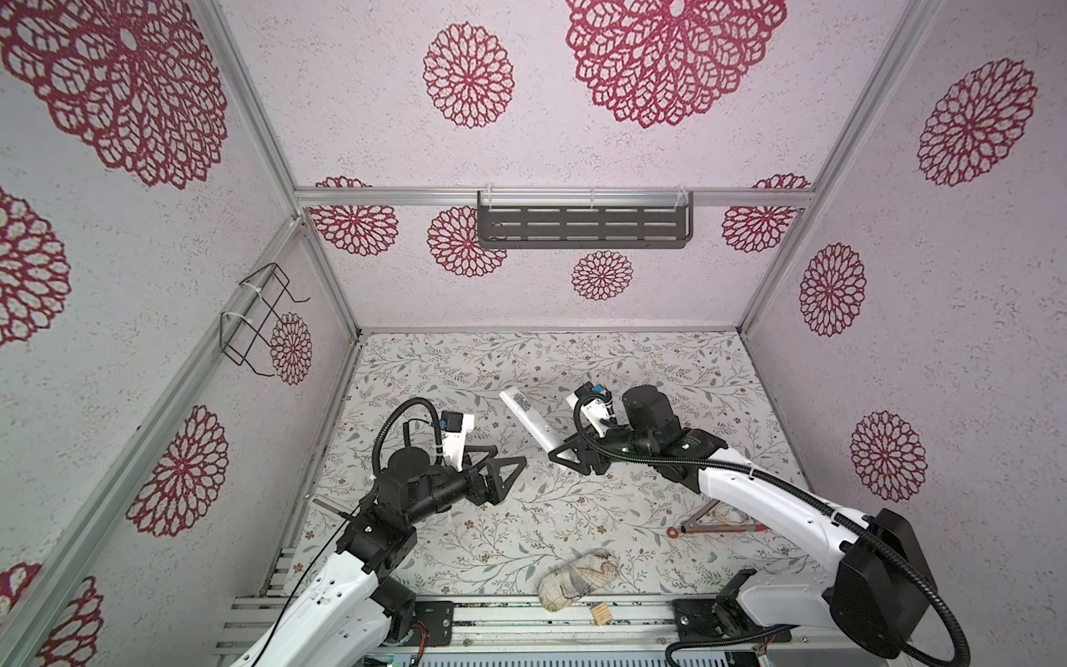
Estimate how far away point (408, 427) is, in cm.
68.2
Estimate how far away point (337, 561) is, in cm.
52.4
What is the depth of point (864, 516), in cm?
44.7
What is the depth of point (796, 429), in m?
1.07
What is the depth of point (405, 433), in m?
0.69
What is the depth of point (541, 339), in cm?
121.8
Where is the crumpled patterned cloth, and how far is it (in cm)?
(588, 572), 77.8 cm
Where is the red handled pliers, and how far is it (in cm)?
(691, 526), 85.5 cm
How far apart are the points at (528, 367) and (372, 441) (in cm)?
44.6
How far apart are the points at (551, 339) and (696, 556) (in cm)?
66.6
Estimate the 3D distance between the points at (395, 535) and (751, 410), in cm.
91.0
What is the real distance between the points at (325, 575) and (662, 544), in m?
0.63
